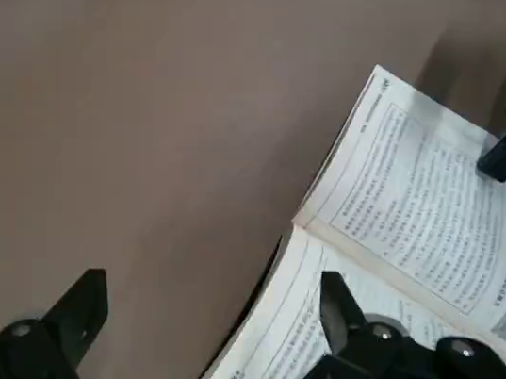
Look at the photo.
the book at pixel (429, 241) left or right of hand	right
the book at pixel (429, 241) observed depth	271 mm
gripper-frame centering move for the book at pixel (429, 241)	right 151 mm, down 26 mm
